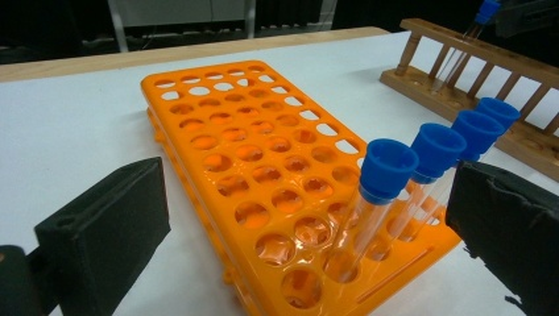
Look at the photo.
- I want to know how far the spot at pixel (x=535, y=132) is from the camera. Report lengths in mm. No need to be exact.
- It's about 326 millimetres away.
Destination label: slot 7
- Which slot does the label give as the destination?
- Slot 7
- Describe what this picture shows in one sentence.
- Between two dark gripper fingers is an orange plastic rack holding a few clear tubes with blue caps, with a wooden rack holding another tube behind it on the right.
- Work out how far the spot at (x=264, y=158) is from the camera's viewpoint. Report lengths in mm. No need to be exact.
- It's about 186 millimetres away.
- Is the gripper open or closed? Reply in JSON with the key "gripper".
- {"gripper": "open"}
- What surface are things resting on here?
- They are resting on a white tabletop.
